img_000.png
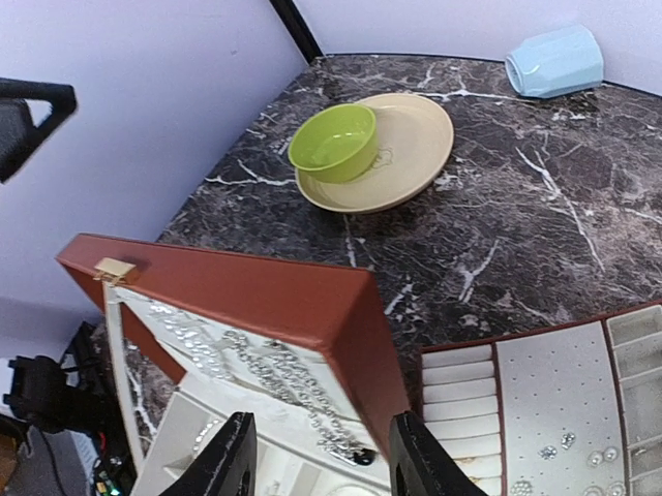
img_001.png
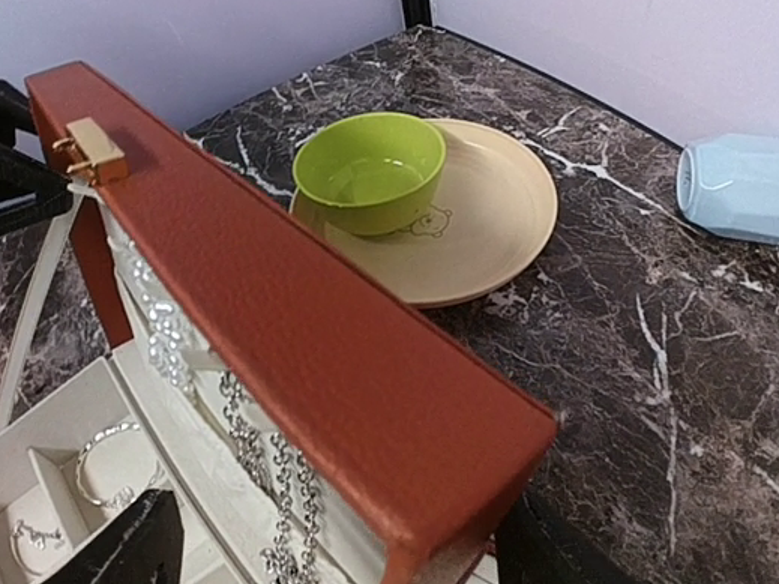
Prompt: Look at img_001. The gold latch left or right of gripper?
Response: left

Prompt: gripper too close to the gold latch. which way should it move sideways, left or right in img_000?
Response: right

